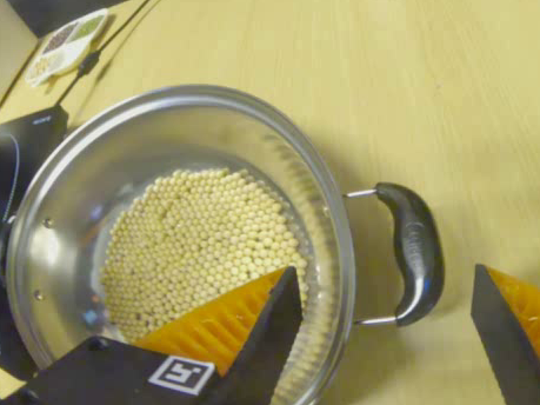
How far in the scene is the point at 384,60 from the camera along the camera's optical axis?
30.6cm

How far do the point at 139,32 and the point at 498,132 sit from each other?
0.503 metres

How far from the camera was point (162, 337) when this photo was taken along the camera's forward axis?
11.1 cm

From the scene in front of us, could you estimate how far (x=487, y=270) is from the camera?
13.0 cm

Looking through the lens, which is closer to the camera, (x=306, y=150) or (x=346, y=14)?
(x=306, y=150)

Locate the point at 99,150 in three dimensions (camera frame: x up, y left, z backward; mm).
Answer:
(40, 145, -292)

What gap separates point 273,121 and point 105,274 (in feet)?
0.726

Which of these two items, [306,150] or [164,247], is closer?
[306,150]

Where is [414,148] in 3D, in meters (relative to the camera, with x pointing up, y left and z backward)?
(0.043, -0.106, -0.260)

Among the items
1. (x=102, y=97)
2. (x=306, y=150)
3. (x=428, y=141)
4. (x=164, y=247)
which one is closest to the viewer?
(x=306, y=150)

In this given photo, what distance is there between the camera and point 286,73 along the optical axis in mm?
341

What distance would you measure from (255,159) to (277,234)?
0.201ft

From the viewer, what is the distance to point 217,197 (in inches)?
11.94

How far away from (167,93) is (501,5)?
1.116 feet

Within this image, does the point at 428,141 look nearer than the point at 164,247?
Yes

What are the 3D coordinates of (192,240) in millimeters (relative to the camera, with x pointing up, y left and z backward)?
(-35, 62, -296)

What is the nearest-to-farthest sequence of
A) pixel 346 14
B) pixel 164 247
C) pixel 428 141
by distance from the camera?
pixel 428 141
pixel 164 247
pixel 346 14

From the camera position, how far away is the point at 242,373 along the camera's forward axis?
95 millimetres

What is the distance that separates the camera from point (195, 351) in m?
0.104

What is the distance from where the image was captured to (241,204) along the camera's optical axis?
11.33 inches

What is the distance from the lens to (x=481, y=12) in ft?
0.943

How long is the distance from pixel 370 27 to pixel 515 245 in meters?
0.274

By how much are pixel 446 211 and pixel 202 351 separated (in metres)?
0.193
